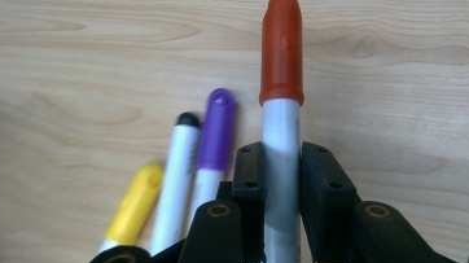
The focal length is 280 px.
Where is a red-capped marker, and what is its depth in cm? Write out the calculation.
Position in the image: (280, 97)
Edges: (264, 155), (298, 155)
Size in the image = 298 - 264 = 34 px
True size ≈ 1.2 cm
Depth = focal length × true size / size in the image = 280 × 1.2 / 34 = 9.9 cm
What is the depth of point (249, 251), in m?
0.082
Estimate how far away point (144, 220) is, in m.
0.160
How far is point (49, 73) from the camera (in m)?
0.212
